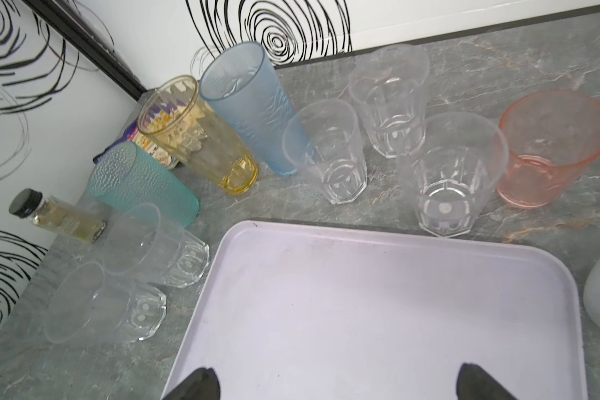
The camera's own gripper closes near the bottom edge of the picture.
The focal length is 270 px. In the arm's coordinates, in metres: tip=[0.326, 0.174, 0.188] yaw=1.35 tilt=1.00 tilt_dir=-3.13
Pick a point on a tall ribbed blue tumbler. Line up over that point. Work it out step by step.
Tall ribbed blue tumbler: at (241, 88)
Going straight down, the gripper lands at: (405, 381)
Offset right in the image ≈ -0.115 m
Offset up in the image ≈ 0.238 m
Image right, in the arm's axes = (cos(yaw), sin(yaw)) = (cos(1.35), sin(1.35)) = (0.219, 0.976)
Image up, in the arm's axes = (-sin(yaw), cos(yaw)) = (-0.976, 0.219)
Move = offset right × image right + offset up × image up = -0.115 × (0.219, 0.976) + 0.238 × (-0.976, 0.219) = (-0.257, -0.060) m
New position = tip + move = (0.326, 0.174) + (-0.257, -0.060) = (0.069, 0.114) m
Distance to move = √((-0.257)² + (-0.060)²) = 0.264 m
Lined up to begin with (within 0.02 m)? 0.264 ≥ 0.02, so no
